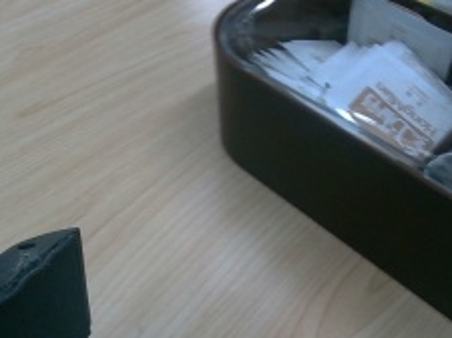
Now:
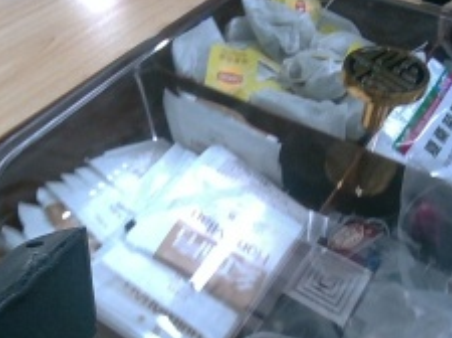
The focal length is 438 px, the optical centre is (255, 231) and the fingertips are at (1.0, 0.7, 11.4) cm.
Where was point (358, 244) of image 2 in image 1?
out of view
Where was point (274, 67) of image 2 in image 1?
out of view
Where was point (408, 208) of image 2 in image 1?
out of view
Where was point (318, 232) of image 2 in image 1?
out of view
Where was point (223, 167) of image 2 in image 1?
[402, 57]
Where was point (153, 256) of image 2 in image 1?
[348, 109]
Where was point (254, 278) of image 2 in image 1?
[423, 143]
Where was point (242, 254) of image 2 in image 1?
[414, 124]
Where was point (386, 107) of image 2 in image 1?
out of view
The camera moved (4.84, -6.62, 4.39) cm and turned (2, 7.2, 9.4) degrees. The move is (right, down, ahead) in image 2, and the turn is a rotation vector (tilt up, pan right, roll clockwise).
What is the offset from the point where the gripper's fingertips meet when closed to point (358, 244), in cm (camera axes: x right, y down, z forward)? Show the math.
Match in image 1: out of view, so can't triangulate
Depth by eye ≈ 17.1 cm
Right of the camera = (x - centre x) · depth / focal length = (358 - 255) · 17.1 / 438 = 4.0 cm
Down from the camera = (y - centre y) · depth / focal length = (244 - 231) · 17.1 / 438 = 0.5 cm
From the fingertips = (right, down, depth) - fingertips = (4.0, 0.5, 17.1) - (1.0, 0.7, 11.4) = (3.0, -0.2, 5.7) cm
Would closing now pinch that exact spot? no
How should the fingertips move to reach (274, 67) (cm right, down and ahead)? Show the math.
Match in image 1: out of view, so can't triangulate
Depth by eye ≈ 25.7 cm
Right of the camera = (x - centre x) · depth / focal length = (274 - 255) · 25.7 / 438 = 1.1 cm
Down from the camera = (y - centre y) · depth / focal length = (67 - 231) · 25.7 / 438 = -9.6 cm
From the fingertips = (right, down, depth) - fingertips = (1.1, -9.6, 25.7) - (1.0, 0.7, 11.4) = (0.1, -10.3, 14.3) cm
Would closing now pinch that exact spot? no
